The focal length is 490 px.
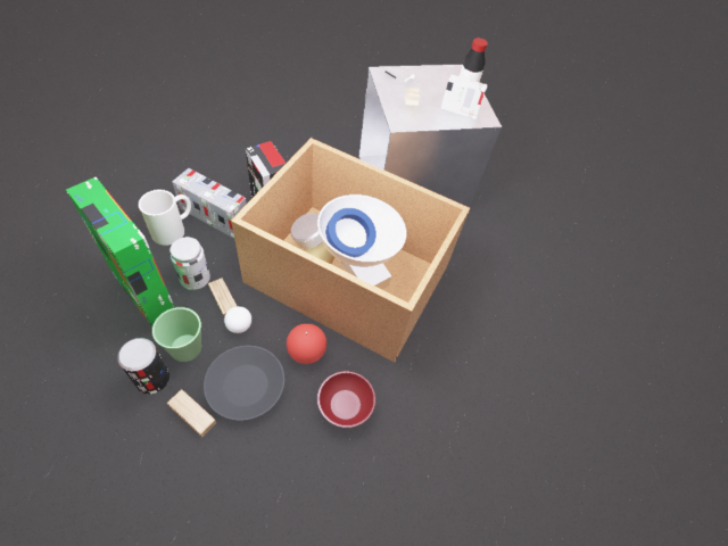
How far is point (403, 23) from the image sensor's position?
1.901 metres

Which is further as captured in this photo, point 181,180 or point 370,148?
point 370,148

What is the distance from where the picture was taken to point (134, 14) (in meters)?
1.764

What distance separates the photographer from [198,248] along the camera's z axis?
105.6 cm

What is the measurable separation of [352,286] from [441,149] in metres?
0.429

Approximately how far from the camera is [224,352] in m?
1.025

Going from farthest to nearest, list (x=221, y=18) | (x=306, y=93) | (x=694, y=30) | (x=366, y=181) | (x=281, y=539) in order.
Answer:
(x=694, y=30), (x=221, y=18), (x=306, y=93), (x=366, y=181), (x=281, y=539)

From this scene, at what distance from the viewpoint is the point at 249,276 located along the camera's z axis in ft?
3.671

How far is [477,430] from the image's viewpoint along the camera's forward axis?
1.004 metres

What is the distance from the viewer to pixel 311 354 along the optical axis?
3.288ft

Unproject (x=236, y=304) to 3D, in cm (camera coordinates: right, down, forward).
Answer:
(-29.2, 7.1, 112.1)

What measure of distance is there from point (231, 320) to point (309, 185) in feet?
1.305

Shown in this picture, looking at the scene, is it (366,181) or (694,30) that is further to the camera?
(694,30)

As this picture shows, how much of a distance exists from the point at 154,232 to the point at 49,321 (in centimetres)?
28.8

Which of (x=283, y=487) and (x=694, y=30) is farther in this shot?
(x=694, y=30)

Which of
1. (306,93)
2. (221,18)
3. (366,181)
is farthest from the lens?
(221,18)

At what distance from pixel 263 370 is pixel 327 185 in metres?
0.473

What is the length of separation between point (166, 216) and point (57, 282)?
0.932ft

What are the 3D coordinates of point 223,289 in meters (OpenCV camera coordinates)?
(-0.320, 0.038, 1.119)

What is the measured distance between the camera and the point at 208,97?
1535 mm

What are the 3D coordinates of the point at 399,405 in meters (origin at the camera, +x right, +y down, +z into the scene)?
(0.074, 0.275, 1.019)

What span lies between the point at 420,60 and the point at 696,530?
1561 millimetres

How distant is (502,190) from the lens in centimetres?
141.7
